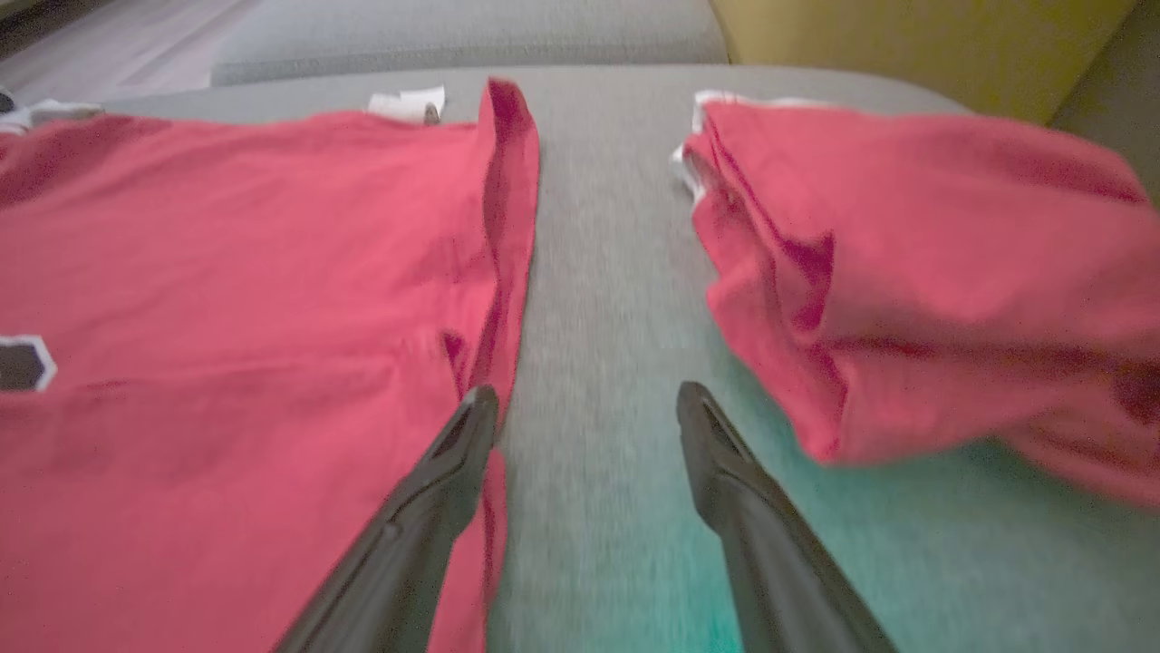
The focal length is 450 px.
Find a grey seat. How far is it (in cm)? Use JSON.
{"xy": [304, 37], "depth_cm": 42.0}
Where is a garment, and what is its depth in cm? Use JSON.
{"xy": [932, 243], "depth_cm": 10.4}
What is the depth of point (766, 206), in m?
0.121
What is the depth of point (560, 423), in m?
0.123
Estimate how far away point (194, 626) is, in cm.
9.7
